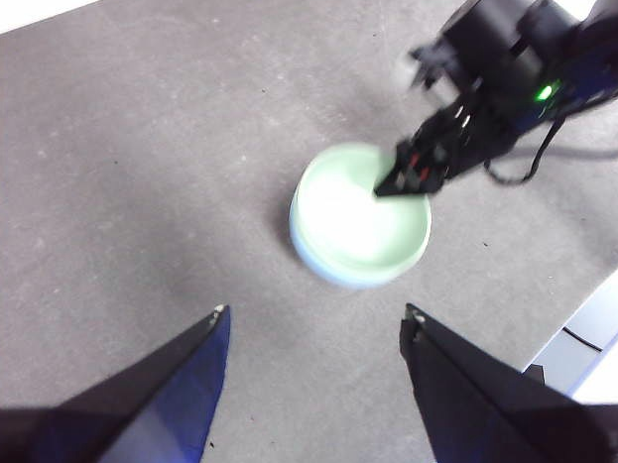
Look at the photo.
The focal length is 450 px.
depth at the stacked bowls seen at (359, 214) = 49 cm.
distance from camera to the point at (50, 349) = 46 cm.
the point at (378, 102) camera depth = 68 cm.
